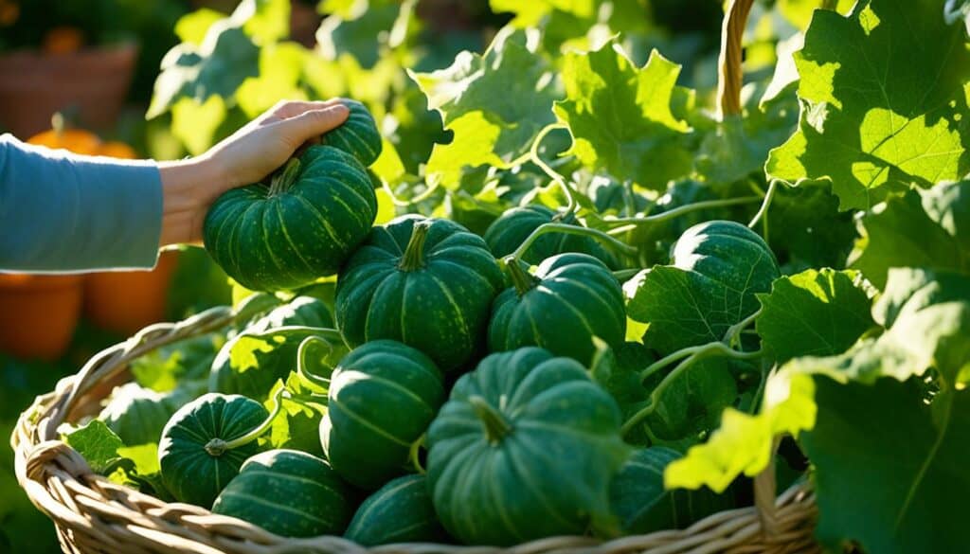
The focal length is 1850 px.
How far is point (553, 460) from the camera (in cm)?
122.3
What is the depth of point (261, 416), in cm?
146.5
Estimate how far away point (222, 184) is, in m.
1.567
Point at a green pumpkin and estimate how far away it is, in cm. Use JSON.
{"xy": [523, 450], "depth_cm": 123.0}
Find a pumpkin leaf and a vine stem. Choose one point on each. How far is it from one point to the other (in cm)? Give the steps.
Pumpkin leaf: pixel (486, 108), depth ≈ 177.1 cm
Vine stem: pixel (683, 209), depth ≈ 161.1 cm
Gap in the image plane ≈ 20.0 cm
Depth gap = 177.1 - 161.1 = 16.0 cm
Total distance = √(gap in the image plane² + depth gap²) = √(20.0² + 16.0²) = 25.6 cm
